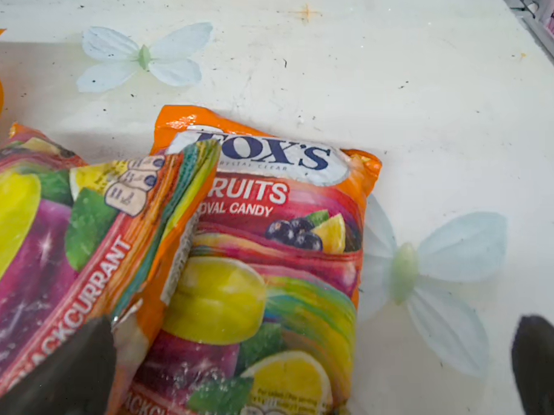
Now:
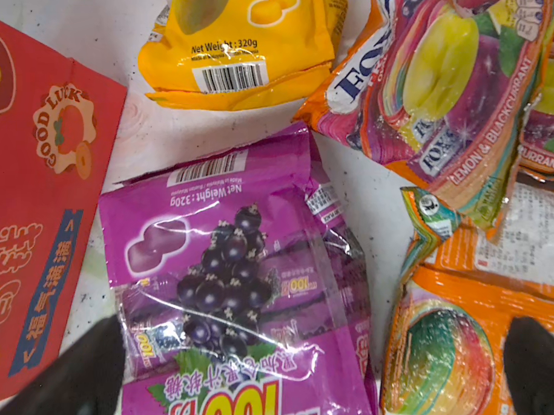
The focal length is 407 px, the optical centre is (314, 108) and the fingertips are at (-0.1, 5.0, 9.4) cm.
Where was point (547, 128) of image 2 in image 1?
[195, 368]
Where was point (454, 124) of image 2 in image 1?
out of view
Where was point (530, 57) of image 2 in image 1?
[128, 239]
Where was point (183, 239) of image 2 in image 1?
out of view
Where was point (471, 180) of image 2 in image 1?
out of view
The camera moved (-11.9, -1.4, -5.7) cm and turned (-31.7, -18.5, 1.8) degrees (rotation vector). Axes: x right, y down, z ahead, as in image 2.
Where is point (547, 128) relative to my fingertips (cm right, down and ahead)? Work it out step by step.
Same point in image 1: (195, 368)
Lens distortion: small
With the camera's turn undone = (195, 368) rotated by (31.7, 18.5, -1.8) degrees = (344, 110)
Parallax in x = 344 − 547 = -203 px
Pixels from centre = 344 − 314 = 30 px
Depth = (focal length × move right − pixels from centre × move ahead) / parallax = (407 × (-11.9) − 30 × (-5.7)) / (-203) = (-4843.3 − (-171)) / (-203) = -4672.3 / (-203) = 23.0 cm
Right of the camera = (x − centre x) × depth / focal length = (547 − 314) × 23.0 / 407 = 13.2 cm
Down from the camera = (y − centre y) × depth / focal length = (128 − 108) × 23.0 / 407 = 1.1 cm
From the fingertips = (right, down, depth) − fingertips = (13.2, 1.1, 23.0) − (-0.1, 5.0, 9.4) = (13.3, -3.9, 13.6) cm
Is that point where the fingertips would close? no
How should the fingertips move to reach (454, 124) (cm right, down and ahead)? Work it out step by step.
Same point in image 1: out of view, so can't triangulate
Depth by eye ≈ 20.2 cm
Right of the camera = (x − centre x) × depth / focal length = (454 − 314) × 20.2 / 407 = 6.9 cm
Down from the camera = (y − centre y) × depth / focal length = (124 − 108) × 20.2 / 407 = 0.8 cm
From the fingertips = (right, down, depth) − fingertips = (6.9, 0.8, 20.2) − (-0.1, 5.0, 9.4) = (7.0, -4.2, 10.8) cm
Is that point where the fingertips would close? no
